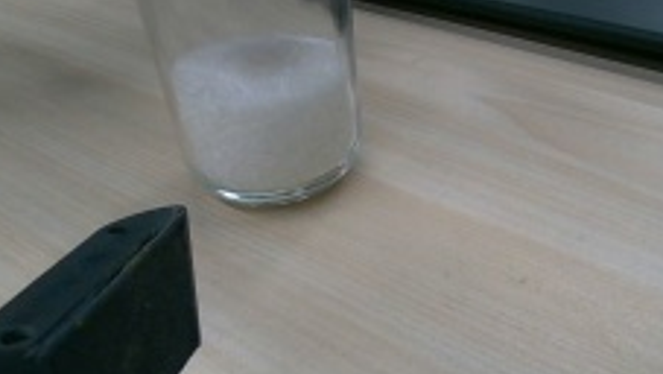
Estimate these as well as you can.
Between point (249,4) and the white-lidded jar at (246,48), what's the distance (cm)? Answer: 1.2 centimetres
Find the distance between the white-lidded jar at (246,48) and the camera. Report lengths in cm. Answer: 17.0 centimetres
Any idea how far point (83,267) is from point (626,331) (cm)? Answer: 13.4 centimetres
